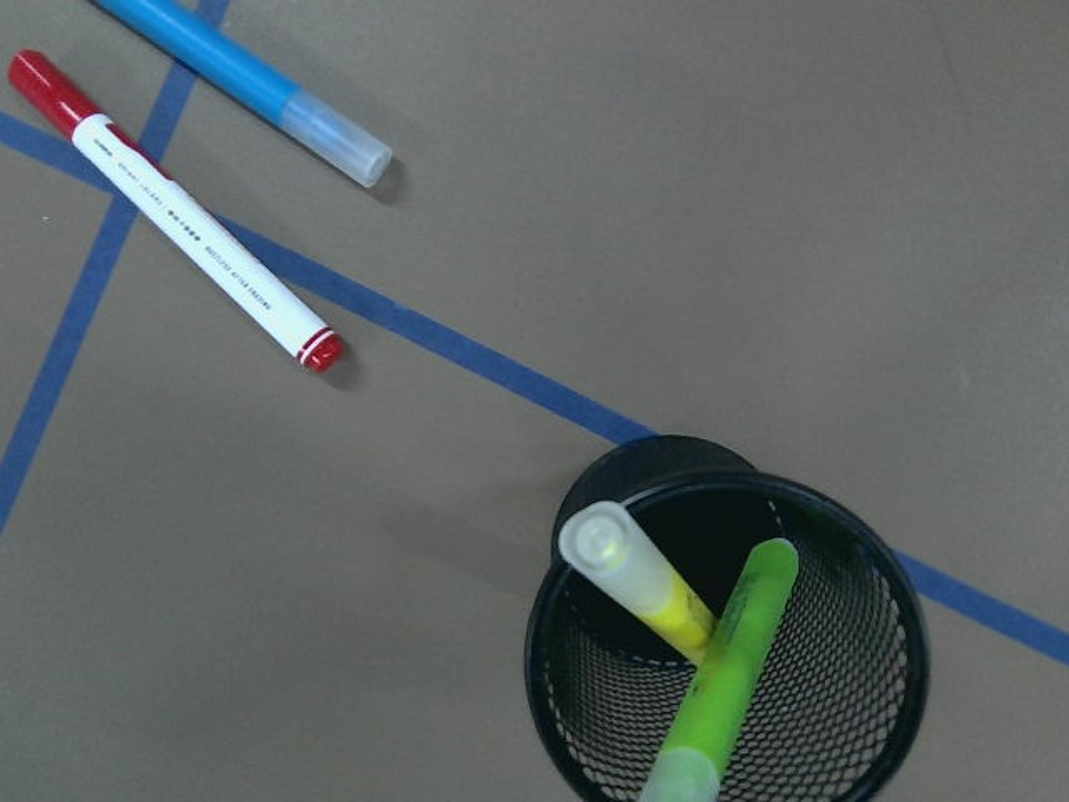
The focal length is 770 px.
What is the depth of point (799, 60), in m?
0.254
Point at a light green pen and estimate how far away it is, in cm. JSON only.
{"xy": [689, 772], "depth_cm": 17.2}
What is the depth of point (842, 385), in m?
0.259
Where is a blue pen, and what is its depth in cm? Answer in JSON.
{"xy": [176, 29], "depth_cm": 25.3}
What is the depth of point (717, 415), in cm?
26.2
